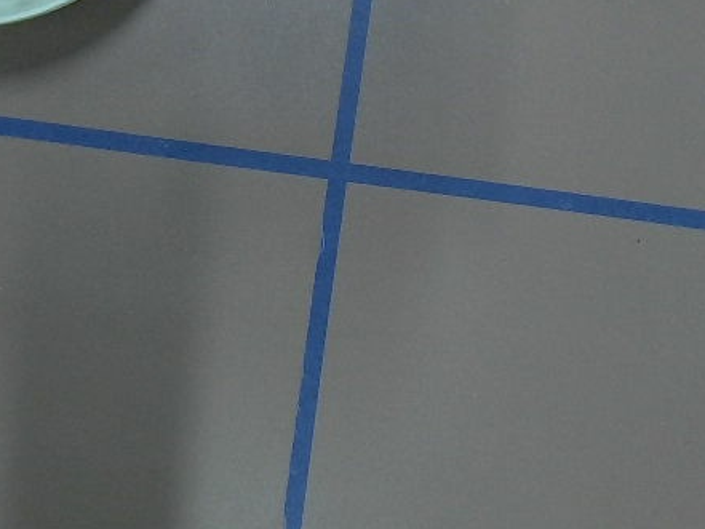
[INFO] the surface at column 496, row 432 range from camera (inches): 15.8
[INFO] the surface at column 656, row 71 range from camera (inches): 16.6
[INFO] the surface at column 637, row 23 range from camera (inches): 16.6
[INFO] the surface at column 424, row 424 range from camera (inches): 15.6
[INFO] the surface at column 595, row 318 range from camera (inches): 16.2
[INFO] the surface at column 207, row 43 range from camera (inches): 15.5
